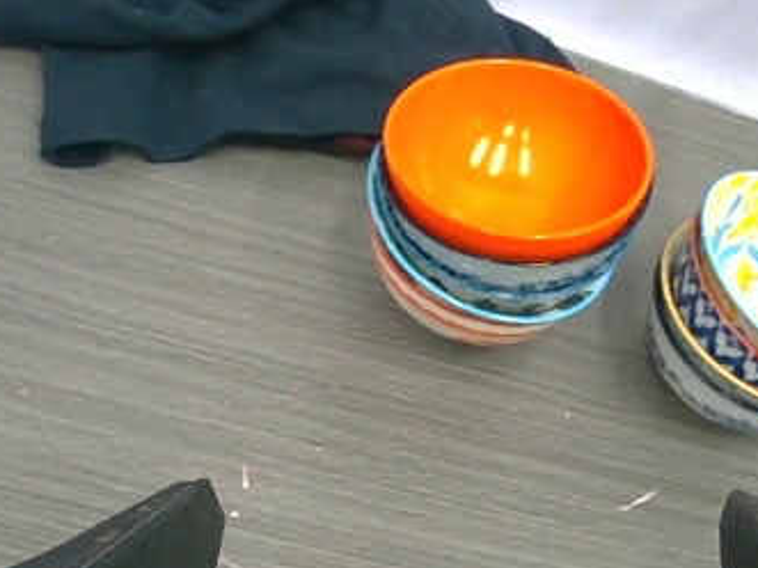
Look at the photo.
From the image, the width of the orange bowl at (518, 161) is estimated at 4.4 inches.
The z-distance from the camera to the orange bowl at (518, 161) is 15.7 inches.
